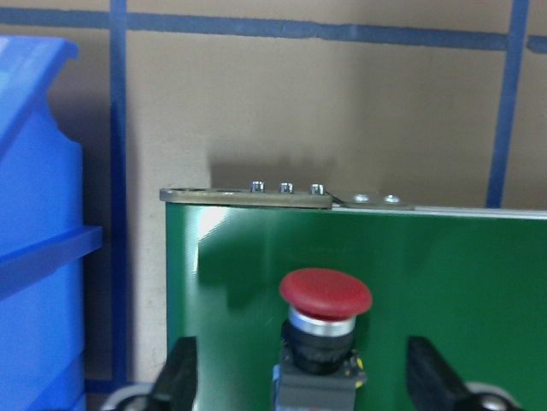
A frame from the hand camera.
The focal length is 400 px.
Seen from the camera, pixel 32,76 lies at a depth of 182 mm.
Taking depth into account, pixel 407,397 and pixel 32,76 are 248 mm apart.
The depth of pixel 485,34 is 246 mm.
Depth comparison of pixel 193,380 and pixel 169,159: the farther is pixel 169,159.
Looking through the camera, pixel 325,176 is about 261 mm away.
